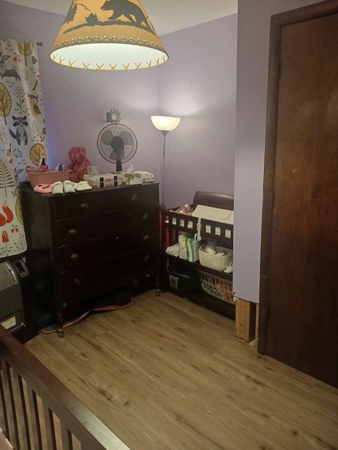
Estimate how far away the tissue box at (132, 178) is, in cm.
294.7
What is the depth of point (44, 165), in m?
2.74
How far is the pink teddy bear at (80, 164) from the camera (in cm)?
288.5
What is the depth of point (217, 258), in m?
2.86
